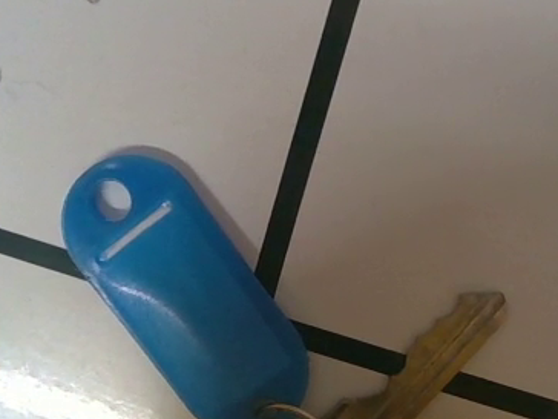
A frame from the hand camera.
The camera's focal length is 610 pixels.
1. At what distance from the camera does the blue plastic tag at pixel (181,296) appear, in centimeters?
9.2 cm
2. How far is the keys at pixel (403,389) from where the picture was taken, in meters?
0.091 m
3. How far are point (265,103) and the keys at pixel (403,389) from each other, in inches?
1.9 in
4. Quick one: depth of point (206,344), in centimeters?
9.2 cm
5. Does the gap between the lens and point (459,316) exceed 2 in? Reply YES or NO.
YES
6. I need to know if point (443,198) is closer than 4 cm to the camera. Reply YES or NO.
NO
